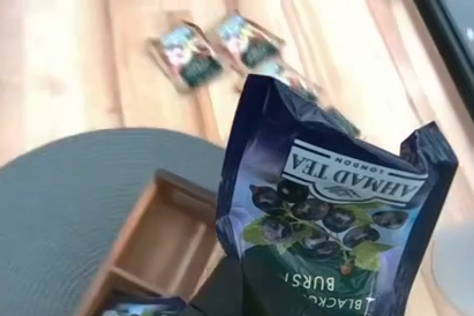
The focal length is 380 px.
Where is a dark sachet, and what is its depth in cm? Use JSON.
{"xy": [330, 203], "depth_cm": 11.4}
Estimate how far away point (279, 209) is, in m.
0.116
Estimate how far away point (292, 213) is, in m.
0.116
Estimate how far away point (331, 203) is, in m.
0.114
